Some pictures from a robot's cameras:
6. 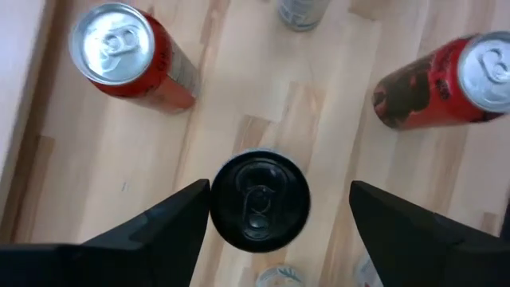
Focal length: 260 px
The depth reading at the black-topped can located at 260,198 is 125 mm.
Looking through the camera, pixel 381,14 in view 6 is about 291 mm away.
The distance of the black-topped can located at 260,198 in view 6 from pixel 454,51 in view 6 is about 173 mm.
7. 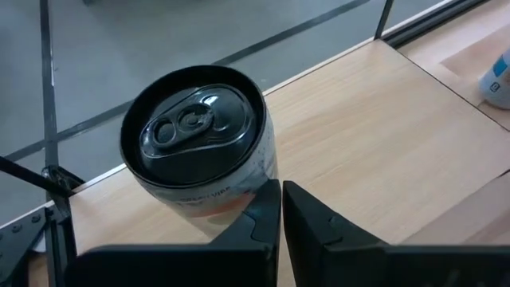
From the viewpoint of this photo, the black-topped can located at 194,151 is 101 mm away.
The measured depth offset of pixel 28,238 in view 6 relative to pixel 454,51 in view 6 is 109 mm.
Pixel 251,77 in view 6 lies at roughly 291 mm from the camera.
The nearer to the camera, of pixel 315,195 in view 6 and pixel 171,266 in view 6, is pixel 171,266 in view 6.
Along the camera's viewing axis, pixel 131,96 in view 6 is 179 mm out.
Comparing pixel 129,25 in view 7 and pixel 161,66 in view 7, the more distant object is pixel 129,25 in view 7.
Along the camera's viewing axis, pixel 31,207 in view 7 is 1259 mm out.
